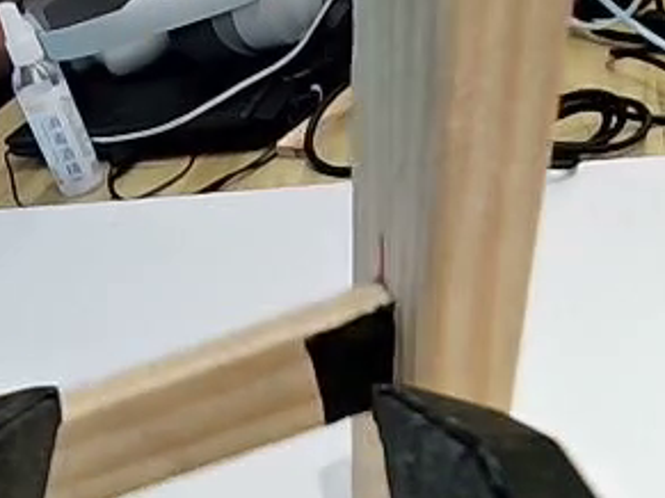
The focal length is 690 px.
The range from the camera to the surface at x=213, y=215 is 46 centimetres.
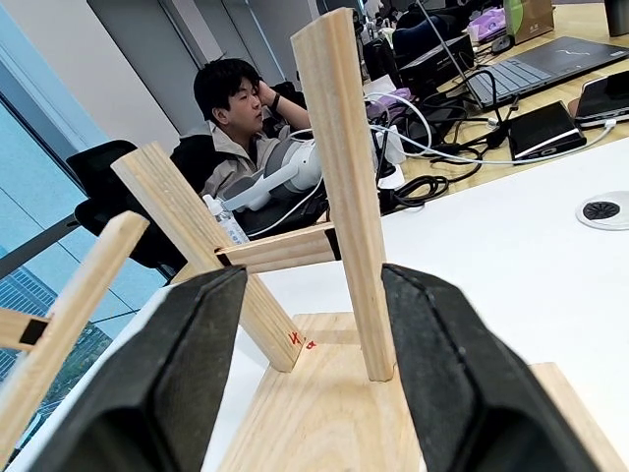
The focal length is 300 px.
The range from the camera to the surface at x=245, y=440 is 23 centimetres.
